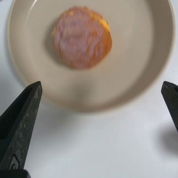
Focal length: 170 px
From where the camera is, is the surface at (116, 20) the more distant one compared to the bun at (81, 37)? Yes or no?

yes

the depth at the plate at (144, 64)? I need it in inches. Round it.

9

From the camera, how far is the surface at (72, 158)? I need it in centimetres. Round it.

25

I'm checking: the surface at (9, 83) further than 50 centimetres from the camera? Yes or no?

no

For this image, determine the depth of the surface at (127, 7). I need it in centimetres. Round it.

25

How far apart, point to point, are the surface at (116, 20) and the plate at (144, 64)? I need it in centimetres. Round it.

8

